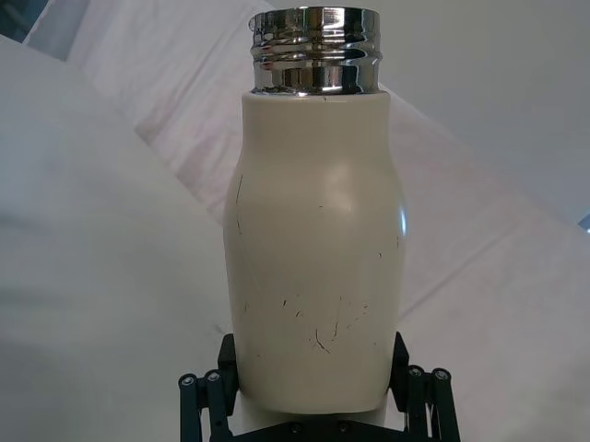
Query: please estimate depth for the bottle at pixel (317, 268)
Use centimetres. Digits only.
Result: 11.6
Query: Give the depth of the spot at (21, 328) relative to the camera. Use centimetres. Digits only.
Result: 22.3
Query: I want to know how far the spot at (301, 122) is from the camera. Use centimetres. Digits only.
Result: 10.6
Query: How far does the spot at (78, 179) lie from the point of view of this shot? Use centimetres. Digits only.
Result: 40.1
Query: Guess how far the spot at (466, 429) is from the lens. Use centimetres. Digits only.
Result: 46.1
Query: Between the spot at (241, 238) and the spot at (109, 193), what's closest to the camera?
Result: spot at (241, 238)
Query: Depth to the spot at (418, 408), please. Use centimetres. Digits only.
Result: 13.9
